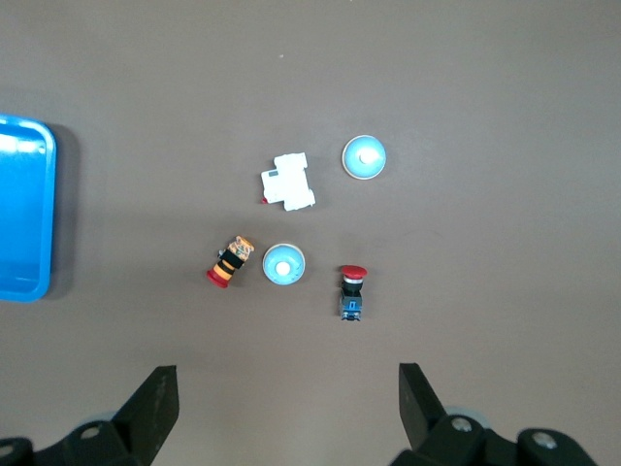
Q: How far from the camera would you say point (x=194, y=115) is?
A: 545mm
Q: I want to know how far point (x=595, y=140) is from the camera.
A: 567mm
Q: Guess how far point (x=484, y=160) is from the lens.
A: 568mm
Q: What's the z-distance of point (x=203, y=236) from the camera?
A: 572mm
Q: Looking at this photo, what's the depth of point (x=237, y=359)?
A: 603mm
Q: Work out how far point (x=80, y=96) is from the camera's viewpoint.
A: 536mm
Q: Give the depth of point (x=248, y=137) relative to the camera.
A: 552mm
